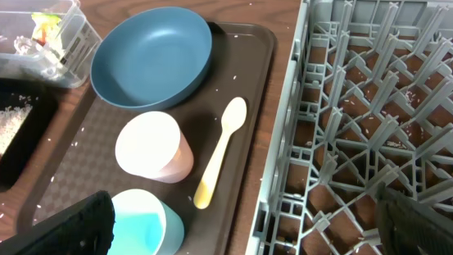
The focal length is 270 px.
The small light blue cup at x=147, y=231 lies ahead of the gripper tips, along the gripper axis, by 167 mm.
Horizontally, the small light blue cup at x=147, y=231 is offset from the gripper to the left.
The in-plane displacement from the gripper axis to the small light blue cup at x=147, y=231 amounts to 115 mm left and 198 mm down.
